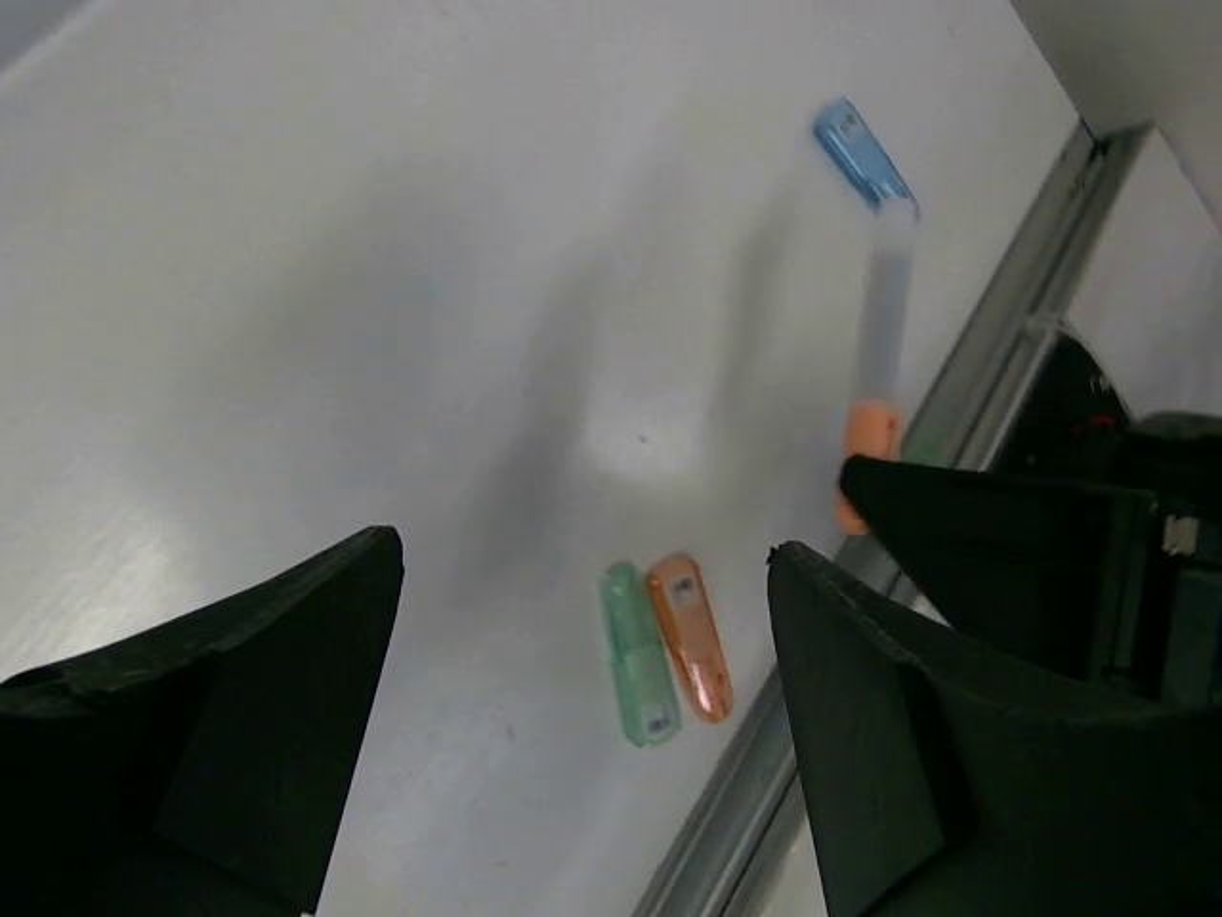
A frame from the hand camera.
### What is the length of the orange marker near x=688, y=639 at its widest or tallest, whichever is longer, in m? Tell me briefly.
Physically, the orange marker near x=688, y=639 is about 0.086 m in length.

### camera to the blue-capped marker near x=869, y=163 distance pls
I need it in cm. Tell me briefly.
From the lens, the blue-capped marker near x=869, y=163 is about 41.3 cm away.

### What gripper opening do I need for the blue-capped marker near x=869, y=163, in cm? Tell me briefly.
The width across the blue-capped marker near x=869, y=163 works out to 2.6 cm.

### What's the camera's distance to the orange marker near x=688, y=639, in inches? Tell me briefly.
The estimated depth of the orange marker near x=688, y=639 from the camera is 14.1 in.

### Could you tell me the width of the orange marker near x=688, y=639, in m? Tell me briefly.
The real width of the orange marker near x=688, y=639 is roughly 0.026 m.

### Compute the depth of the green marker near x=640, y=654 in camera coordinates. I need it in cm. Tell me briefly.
Seen from the camera, the green marker near x=640, y=654 lies at a depth of 34.8 cm.

